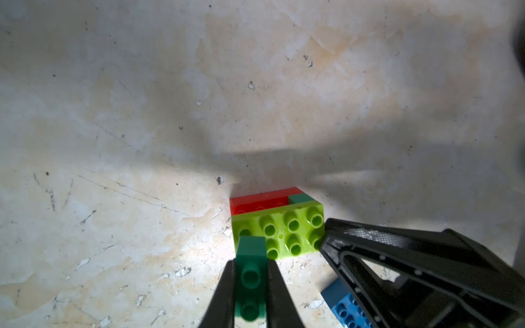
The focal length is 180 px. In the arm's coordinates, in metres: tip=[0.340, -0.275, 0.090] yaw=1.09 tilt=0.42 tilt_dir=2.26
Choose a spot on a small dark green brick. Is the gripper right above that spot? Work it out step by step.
Small dark green brick: at (251, 247)
Spot straight below the gripper: (247, 242)
Error right in the picture ≈ -0.002 m
Error up in the picture ≈ 0.013 m (as if seen from straight overhead; perspective puts the point's pixel below the landing spot)
Picture right, in the arm's axes = (cos(yaw), sin(yaw)) = (cos(1.09), sin(1.09)) = (0.462, 0.887)
Picture up, in the arm's axes = (-sin(yaw), cos(yaw)) = (-0.887, 0.462)
Move = error right * picture right + error up * picture up = -0.002 * (0.462, 0.887) + 0.013 * (-0.887, 0.462) = (-0.012, 0.004) m
Goal = tip + move = (0.340, -0.275) + (-0.012, 0.004) = (0.328, -0.271) m
Length of the move = sqrt((-0.012)^2 + 0.004^2) = 0.013 m
Lined up (within 0.02 m)? 0.013 < 0.02, so yes
